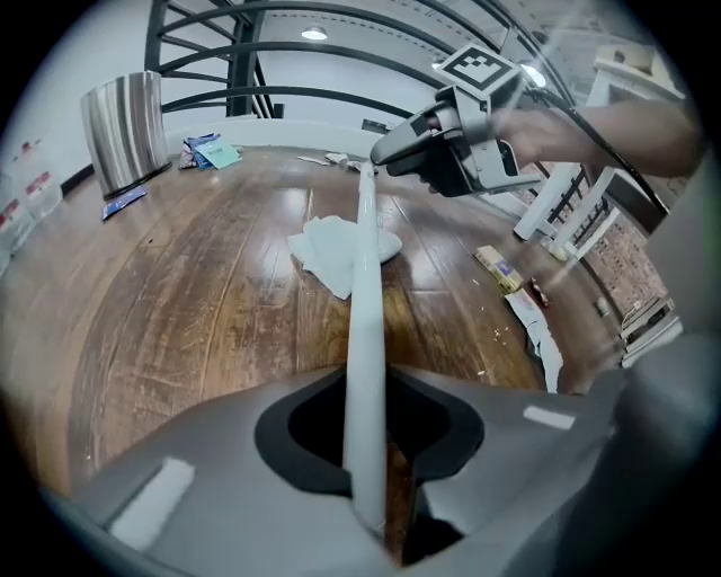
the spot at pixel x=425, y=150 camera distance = 6.3 inches
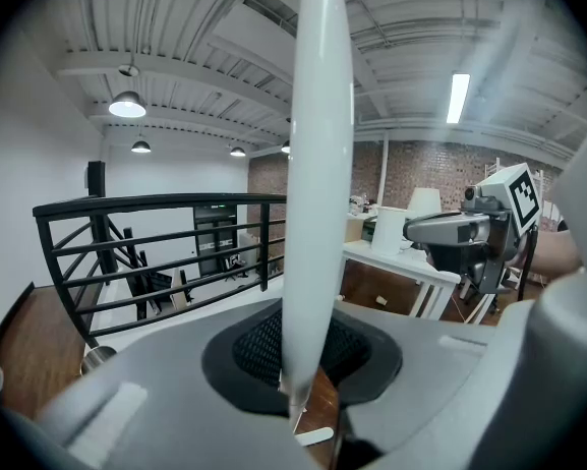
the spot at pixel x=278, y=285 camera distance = 58.7 inches
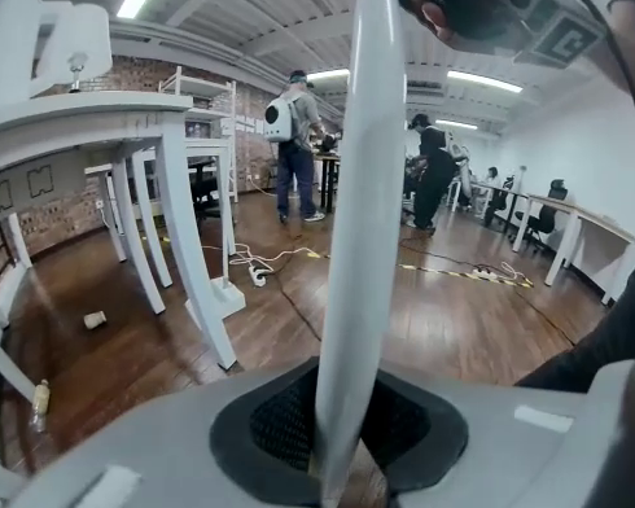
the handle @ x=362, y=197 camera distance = 2.3 inches
